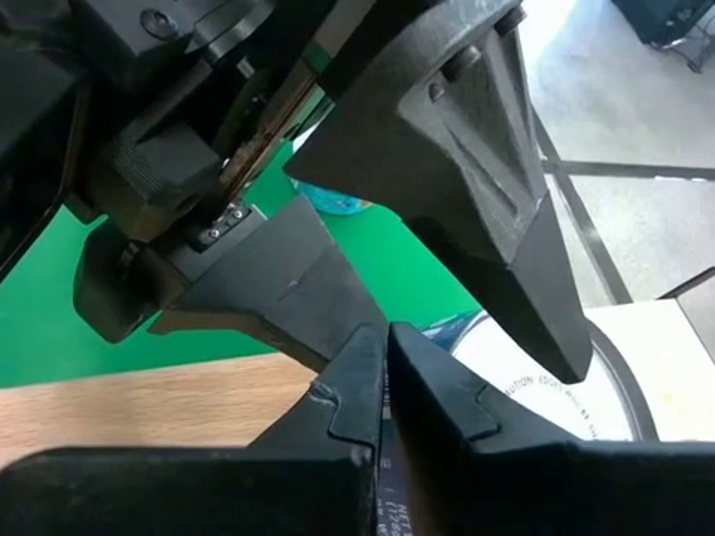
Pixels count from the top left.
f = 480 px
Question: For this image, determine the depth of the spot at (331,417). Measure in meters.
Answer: 0.065 m

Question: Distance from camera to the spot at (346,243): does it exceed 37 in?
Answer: No

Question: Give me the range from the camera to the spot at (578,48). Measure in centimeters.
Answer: 247.7 cm

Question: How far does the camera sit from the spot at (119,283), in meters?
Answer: 0.135 m

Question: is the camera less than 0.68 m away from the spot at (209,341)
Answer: Yes

